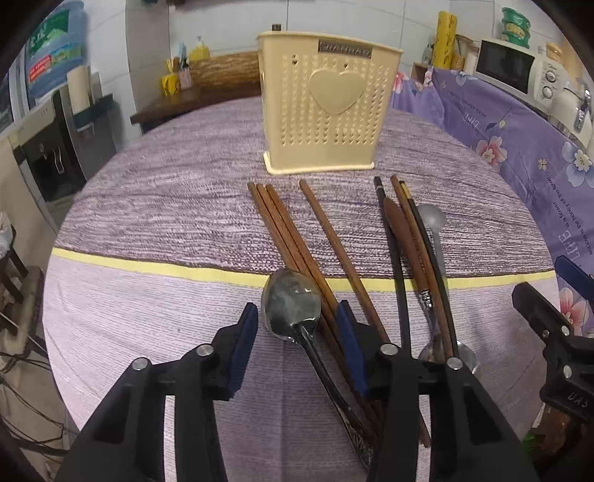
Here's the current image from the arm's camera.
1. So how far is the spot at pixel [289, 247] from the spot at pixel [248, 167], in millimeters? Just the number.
136
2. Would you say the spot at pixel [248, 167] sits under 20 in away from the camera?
Yes
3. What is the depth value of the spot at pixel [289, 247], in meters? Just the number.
0.171
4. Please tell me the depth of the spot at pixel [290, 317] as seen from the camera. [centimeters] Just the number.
12.2
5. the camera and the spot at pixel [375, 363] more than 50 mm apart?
Yes
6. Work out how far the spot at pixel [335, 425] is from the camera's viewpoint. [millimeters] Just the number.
96
